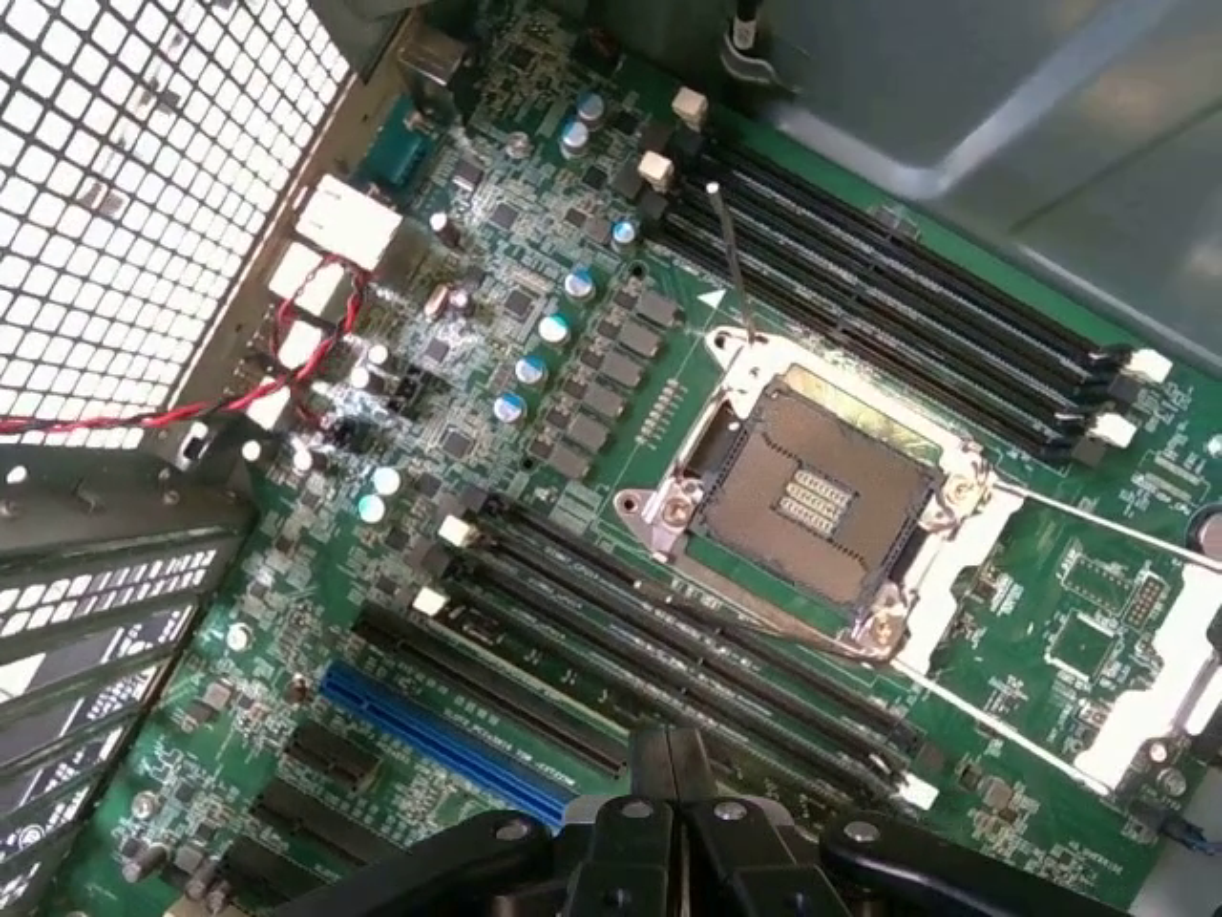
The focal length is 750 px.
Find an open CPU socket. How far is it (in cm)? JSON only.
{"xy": [823, 495], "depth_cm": 22.6}
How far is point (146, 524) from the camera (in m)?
0.182
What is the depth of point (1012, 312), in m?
0.220
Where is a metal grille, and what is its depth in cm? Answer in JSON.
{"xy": [136, 190], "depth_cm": 14.6}
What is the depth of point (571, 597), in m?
0.223
